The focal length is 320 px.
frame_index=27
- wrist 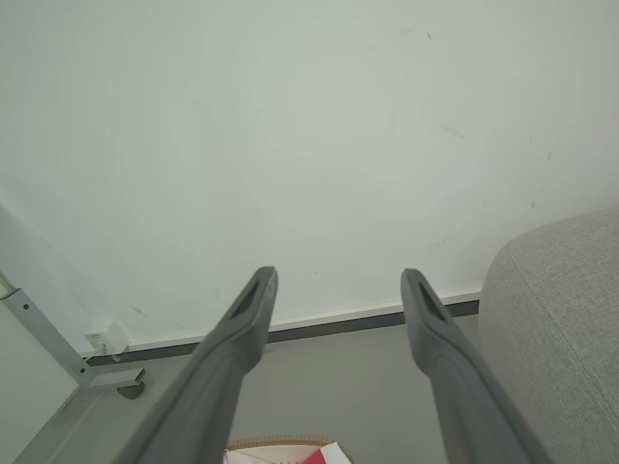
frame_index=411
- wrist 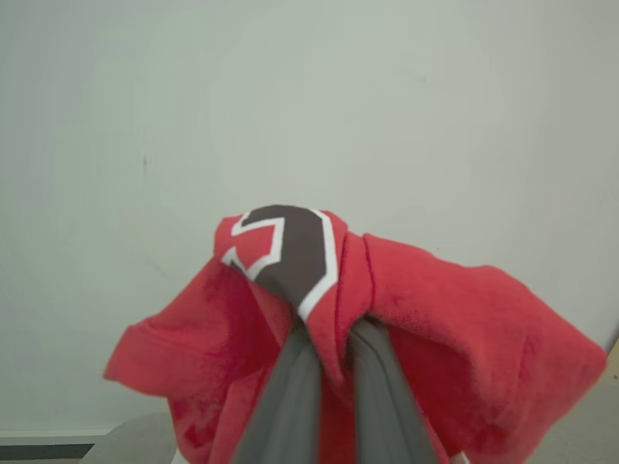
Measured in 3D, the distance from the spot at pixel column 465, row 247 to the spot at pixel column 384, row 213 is 20 cm.
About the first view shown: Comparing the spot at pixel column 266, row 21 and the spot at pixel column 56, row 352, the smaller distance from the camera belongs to the spot at pixel column 266, row 21.
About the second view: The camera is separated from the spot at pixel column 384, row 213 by 57 cm.
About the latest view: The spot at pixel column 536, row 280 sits 67 cm from the camera.
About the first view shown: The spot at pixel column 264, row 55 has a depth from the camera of 57 cm.
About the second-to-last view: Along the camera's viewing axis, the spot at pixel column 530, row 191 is 57 cm out.
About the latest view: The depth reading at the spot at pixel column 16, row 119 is 44 cm.
